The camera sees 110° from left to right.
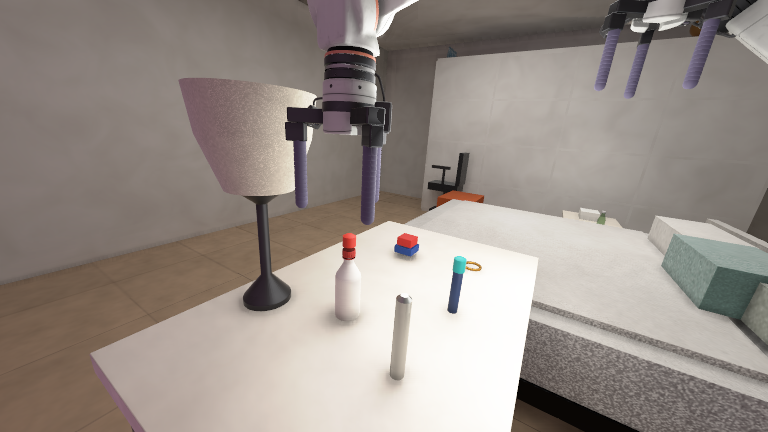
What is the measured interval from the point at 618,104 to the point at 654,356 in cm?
310.0

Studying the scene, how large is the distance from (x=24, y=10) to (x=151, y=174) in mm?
1184

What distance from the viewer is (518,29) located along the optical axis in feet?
12.17

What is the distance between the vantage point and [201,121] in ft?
1.37

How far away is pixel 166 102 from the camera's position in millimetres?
2413

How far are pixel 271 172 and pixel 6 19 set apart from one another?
268.6 cm

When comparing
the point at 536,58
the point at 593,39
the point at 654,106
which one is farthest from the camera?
the point at 593,39

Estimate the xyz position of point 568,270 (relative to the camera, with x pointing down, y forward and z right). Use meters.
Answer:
(0.286, 1.422, 0.967)

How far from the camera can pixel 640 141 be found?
2.91 metres

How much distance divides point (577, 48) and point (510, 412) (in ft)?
12.86

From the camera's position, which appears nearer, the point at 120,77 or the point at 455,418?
the point at 455,418

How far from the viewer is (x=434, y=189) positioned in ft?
12.95

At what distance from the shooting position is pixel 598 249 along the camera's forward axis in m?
1.75

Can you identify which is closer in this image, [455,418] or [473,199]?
[455,418]

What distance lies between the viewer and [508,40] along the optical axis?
402.5cm

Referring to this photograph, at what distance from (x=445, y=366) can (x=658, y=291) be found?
4.700 feet

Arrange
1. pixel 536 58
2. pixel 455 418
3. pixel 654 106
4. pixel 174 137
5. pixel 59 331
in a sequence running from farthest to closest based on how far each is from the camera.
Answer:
1. pixel 536 58
2. pixel 654 106
3. pixel 174 137
4. pixel 59 331
5. pixel 455 418

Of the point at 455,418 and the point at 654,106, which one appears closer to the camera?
the point at 455,418

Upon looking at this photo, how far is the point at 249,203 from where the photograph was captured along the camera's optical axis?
3293 millimetres

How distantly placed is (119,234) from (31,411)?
1.63 m

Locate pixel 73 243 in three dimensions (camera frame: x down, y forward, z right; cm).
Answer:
(21.3, 210.2, -240.5)

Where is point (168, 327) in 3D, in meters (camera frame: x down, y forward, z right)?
(0.208, 0.505, -0.401)

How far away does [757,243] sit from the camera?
60.23 inches
